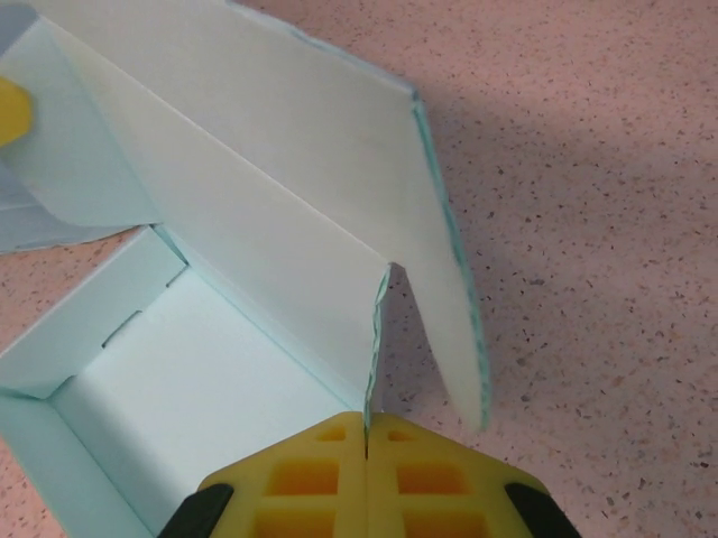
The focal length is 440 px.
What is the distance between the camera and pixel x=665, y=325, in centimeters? 21.1 cm
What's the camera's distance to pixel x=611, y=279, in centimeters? 22.5 cm
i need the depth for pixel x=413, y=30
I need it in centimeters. 33.0 cm
